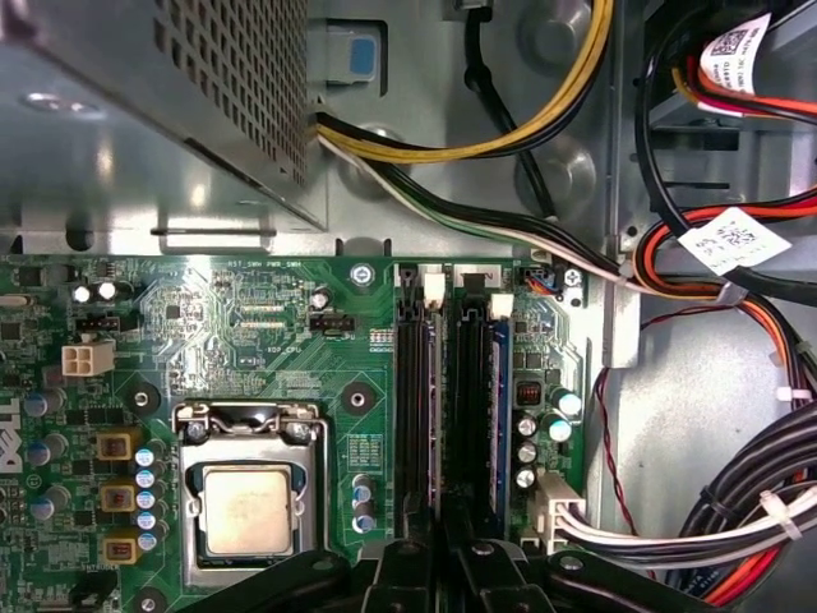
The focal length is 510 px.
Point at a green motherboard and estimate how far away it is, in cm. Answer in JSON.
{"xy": [146, 364], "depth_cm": 17.5}
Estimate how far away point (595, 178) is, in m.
0.186
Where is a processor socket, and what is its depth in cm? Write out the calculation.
Position in the image: (245, 520)
Endpoints: (246, 465), (246, 556)
Apparent size = 556 - 465 = 91 px
True size ≈ 3.3 cm
Depth = focal length × true size / apparent size = 510 × 3.3 / 91 = 18.5 cm
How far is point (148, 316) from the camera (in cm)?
17.4
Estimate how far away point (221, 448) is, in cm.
17.3
